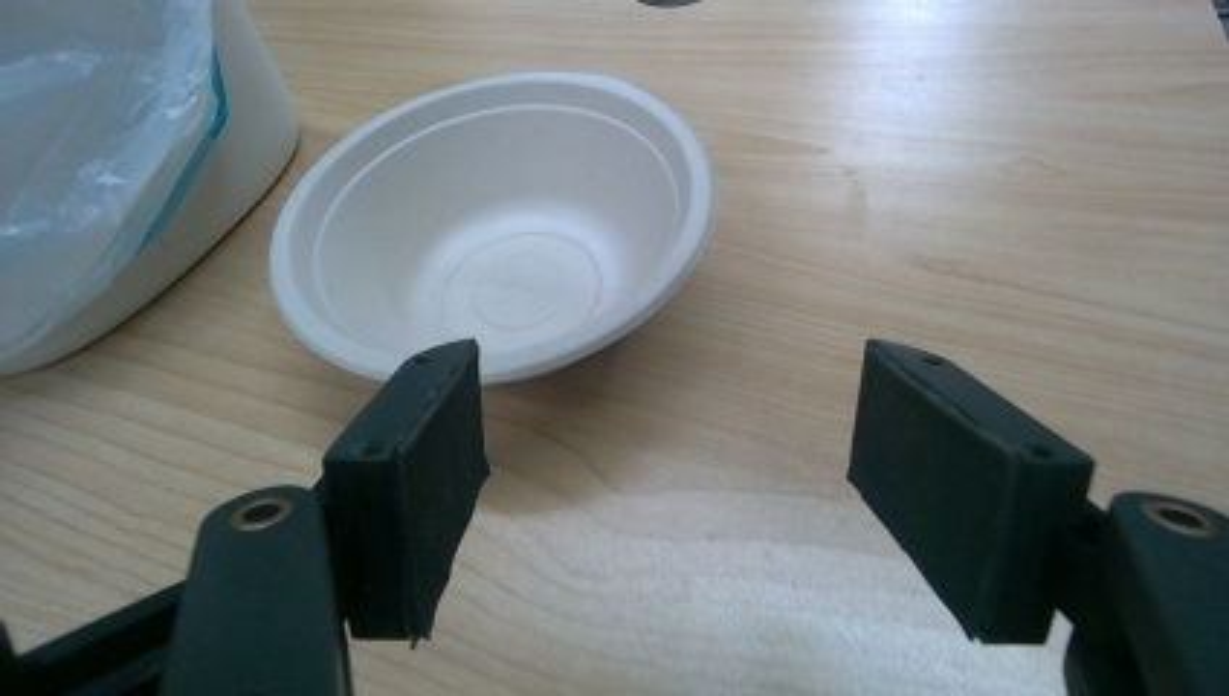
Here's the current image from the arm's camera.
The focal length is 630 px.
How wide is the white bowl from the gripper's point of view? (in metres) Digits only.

0.132

